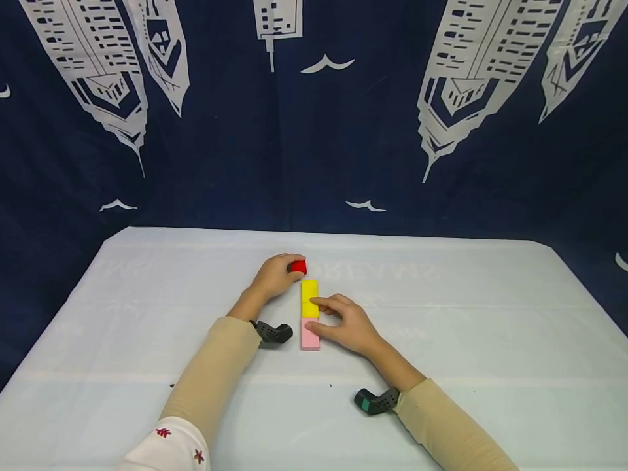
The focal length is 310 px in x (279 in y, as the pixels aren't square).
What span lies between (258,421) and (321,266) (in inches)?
13.01

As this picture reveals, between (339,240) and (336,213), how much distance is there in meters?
0.071

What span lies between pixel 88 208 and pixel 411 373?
67.8 centimetres

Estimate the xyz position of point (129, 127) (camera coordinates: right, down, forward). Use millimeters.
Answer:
(-336, -218, 536)

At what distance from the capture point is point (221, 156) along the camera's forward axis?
22.35 inches

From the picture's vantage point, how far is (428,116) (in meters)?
0.532

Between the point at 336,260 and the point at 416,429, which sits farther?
the point at 336,260

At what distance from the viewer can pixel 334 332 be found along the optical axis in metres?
0.501

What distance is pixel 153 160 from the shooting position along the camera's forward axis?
57.4 centimetres

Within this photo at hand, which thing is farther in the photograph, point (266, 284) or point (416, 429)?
point (266, 284)

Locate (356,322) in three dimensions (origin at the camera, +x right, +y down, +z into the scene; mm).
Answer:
(66, 153, 503)

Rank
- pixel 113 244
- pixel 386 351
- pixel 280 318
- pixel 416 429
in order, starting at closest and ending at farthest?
1. pixel 416 429
2. pixel 386 351
3. pixel 280 318
4. pixel 113 244

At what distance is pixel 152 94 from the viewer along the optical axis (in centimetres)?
47.5

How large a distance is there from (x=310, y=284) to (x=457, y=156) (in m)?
0.371

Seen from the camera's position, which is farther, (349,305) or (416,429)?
(349,305)

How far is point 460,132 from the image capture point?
0.548 m

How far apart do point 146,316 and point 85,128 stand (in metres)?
0.389

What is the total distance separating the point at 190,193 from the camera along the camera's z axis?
63.6 cm

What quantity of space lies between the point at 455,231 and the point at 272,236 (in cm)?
42.1

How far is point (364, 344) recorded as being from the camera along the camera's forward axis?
1.607ft

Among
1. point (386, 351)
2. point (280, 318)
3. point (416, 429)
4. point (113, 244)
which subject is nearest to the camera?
point (416, 429)

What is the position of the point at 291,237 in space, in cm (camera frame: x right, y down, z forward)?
(-5.3, 0.5, 71.2)

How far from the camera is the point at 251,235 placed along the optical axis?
0.711 metres
